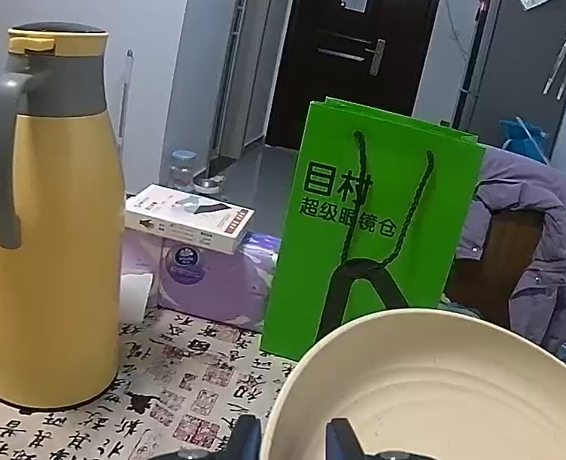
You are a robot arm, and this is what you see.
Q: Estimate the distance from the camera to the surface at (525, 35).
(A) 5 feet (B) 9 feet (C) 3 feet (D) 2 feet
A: (B)
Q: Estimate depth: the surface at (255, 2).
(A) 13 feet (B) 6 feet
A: (A)
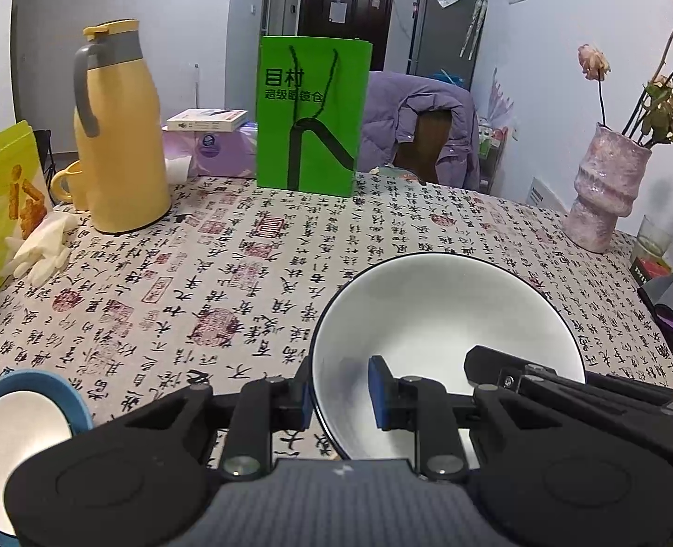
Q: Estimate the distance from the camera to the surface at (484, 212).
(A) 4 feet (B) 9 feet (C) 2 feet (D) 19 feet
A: (C)
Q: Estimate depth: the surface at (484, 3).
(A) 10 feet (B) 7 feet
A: (B)
